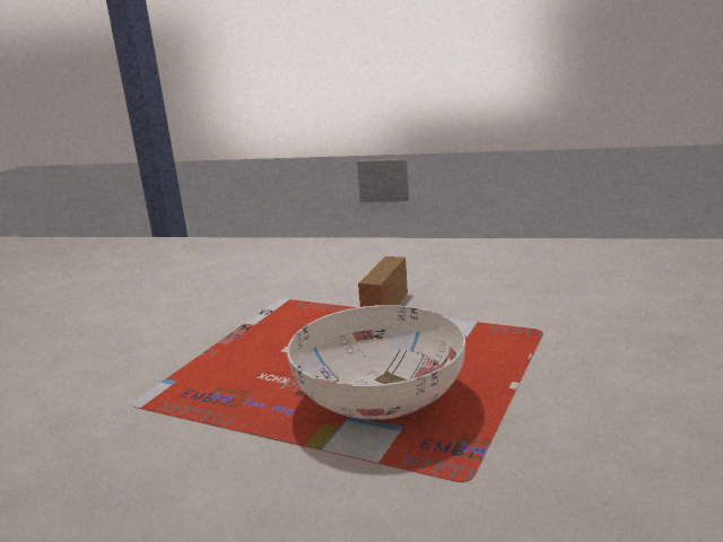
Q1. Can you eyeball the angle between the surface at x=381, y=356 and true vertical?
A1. 52°

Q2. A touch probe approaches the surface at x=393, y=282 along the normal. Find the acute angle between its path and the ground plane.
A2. 0°

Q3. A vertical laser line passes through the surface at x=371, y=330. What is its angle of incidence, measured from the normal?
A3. 65°

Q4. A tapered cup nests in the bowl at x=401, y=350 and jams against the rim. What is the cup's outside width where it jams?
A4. 0.17 m

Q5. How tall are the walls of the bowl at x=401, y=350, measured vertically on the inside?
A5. 0.06 m

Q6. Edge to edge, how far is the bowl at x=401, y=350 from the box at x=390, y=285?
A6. 0.09 m

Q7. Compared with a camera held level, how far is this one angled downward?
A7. 20°

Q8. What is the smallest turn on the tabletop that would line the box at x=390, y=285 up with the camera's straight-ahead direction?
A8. 22°

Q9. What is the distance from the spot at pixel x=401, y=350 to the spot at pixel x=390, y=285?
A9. 0.15 m

